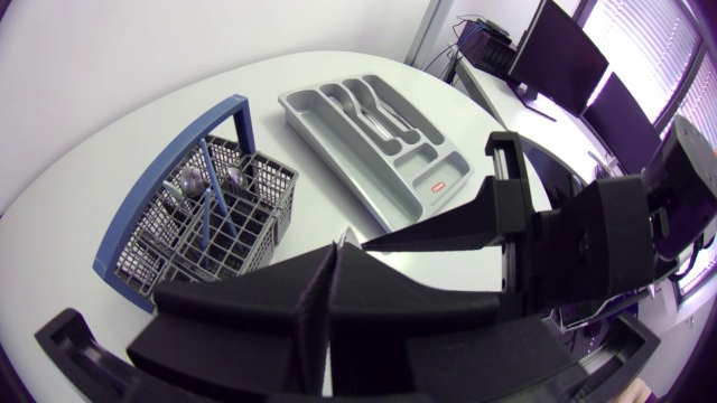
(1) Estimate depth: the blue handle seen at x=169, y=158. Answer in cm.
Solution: Maybe 15.1 cm.
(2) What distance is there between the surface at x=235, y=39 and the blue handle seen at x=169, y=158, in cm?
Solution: Just about 55.8 cm.
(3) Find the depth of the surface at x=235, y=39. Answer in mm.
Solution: Depth: 545 mm.
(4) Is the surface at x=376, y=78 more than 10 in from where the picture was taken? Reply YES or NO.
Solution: YES
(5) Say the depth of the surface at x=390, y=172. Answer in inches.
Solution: The depth is 17.5 in.
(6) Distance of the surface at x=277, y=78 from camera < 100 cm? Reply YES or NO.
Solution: YES
